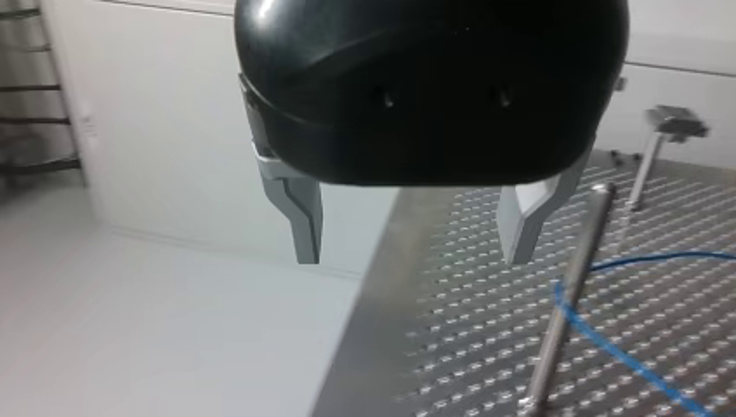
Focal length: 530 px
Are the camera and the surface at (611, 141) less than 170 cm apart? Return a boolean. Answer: True
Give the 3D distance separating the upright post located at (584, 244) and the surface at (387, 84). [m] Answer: 0.216 m.
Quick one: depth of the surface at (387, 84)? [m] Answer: 0.078 m.
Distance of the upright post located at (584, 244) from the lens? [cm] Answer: 26.5 cm.
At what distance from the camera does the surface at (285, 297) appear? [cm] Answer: 140.9 cm.
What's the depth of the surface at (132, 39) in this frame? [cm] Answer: 129.2 cm.
